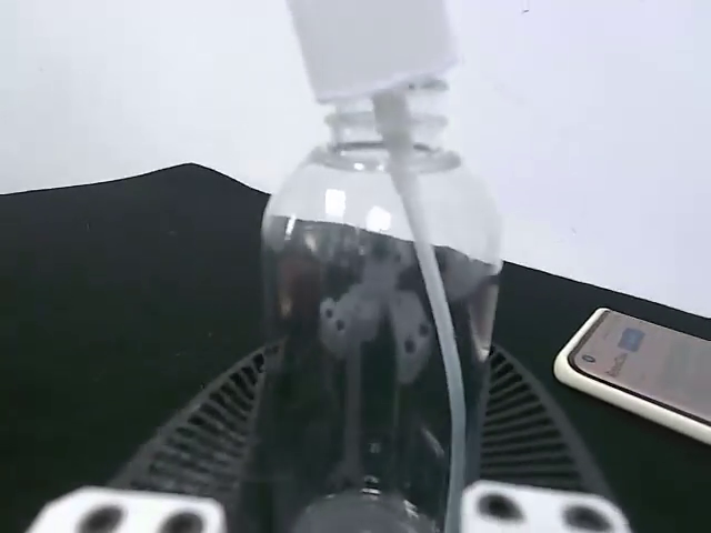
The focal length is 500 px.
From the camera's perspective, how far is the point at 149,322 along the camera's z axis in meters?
0.213

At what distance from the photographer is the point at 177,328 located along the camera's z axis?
0.695 feet

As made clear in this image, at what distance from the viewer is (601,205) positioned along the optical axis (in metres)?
0.323

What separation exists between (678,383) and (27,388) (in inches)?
9.19

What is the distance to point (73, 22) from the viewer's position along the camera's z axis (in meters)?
0.618

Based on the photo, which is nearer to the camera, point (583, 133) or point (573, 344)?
point (573, 344)

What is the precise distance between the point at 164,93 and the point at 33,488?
1.629ft

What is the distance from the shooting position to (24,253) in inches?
10.49

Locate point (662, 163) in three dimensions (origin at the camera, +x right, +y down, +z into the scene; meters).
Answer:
(0.185, -0.057, 0.299)

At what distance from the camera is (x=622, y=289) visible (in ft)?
1.065

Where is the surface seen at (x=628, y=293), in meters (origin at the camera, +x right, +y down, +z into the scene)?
(0.178, 0.022, 0.323)

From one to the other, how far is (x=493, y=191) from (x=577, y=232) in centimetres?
6.2

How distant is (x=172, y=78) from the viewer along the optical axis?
21.21 inches

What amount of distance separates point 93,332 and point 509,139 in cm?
27.9

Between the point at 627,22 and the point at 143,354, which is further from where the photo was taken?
the point at 627,22

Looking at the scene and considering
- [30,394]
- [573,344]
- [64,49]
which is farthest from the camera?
[64,49]

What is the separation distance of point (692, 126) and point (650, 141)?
0.022 m

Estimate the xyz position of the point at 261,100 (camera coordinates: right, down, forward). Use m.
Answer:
(-0.081, -0.148, 0.468)

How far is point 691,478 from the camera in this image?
154 mm

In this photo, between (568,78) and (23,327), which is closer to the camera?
(23,327)

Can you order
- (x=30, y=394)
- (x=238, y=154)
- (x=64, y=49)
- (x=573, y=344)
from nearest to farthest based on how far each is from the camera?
(x=30, y=394) → (x=573, y=344) → (x=238, y=154) → (x=64, y=49)

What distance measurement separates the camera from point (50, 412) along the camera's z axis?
160 mm

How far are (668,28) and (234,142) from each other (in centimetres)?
36.4
